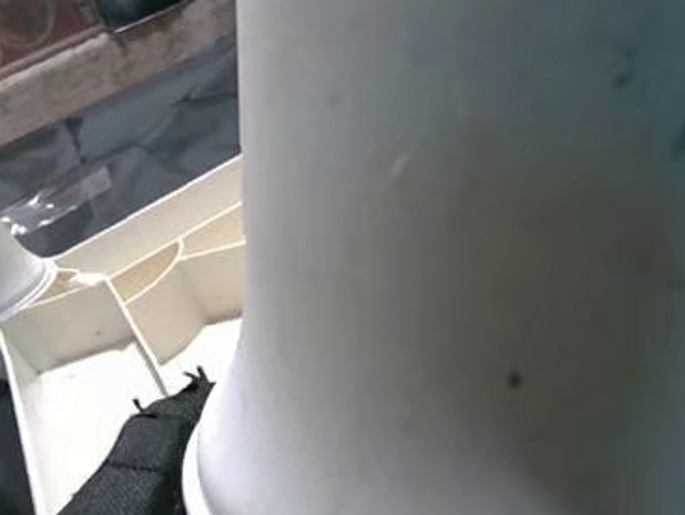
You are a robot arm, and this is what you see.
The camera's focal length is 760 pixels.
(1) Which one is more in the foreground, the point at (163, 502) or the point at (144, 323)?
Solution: When the point at (163, 502) and the point at (144, 323) are compared by distance to the camera, the closer is the point at (163, 502).
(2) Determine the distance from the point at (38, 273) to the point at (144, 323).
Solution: The Euclidean distance from the point at (38, 273) to the point at (144, 323) measures 7.5 cm.
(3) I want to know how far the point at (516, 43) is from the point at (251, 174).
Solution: The point at (516, 43) and the point at (251, 174) sit about 2.3 cm from each other.
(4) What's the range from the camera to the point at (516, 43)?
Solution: The picture puts the point at (516, 43) at a depth of 4.9 cm.
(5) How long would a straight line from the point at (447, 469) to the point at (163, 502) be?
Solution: Going straight from the point at (447, 469) to the point at (163, 502) covers 2.9 cm.
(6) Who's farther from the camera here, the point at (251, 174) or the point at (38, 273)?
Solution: Of the two, the point at (251, 174) and the point at (38, 273), the farther is the point at (38, 273).
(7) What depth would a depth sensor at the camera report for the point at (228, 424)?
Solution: The distance from the camera to the point at (228, 424) is 6.3 cm.
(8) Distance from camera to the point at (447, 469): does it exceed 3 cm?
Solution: Yes.
